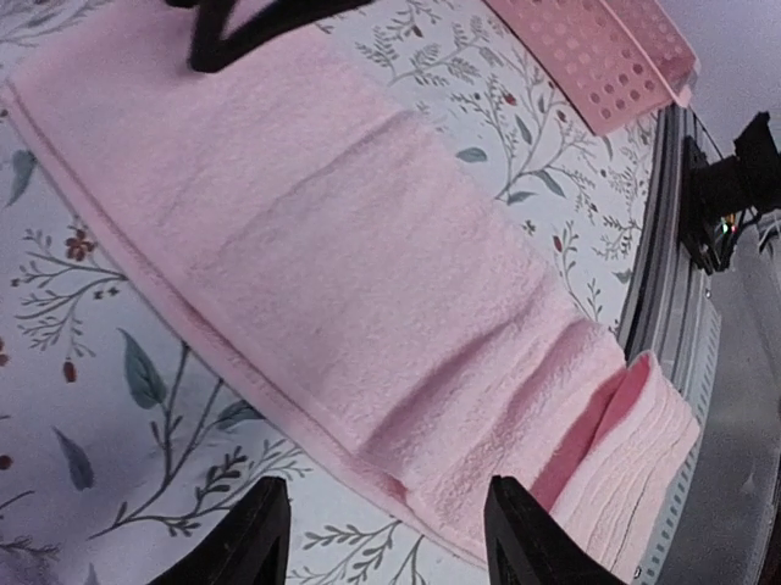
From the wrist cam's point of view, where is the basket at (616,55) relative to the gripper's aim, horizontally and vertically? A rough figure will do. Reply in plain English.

Relative to where the gripper currently aims, the basket lies 17 cm to the right and 14 cm up.

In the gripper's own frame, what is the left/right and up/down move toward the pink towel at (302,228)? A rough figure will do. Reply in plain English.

To line the gripper up with the pink towel at (302,228) in its own frame, it should move 4 cm to the left and 3 cm up.

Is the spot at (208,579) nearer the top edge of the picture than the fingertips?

No.

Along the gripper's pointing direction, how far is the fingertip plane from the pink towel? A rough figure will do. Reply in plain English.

The gripper's remaining advance to be level with the pink towel is 11 cm.

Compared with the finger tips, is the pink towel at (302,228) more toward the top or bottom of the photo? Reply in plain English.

The pink towel at (302,228) is nearer the top of the photo than the finger tips.

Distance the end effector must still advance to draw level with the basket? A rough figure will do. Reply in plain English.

The remaining forward travel before the fingers are even with the basket is 23 cm.

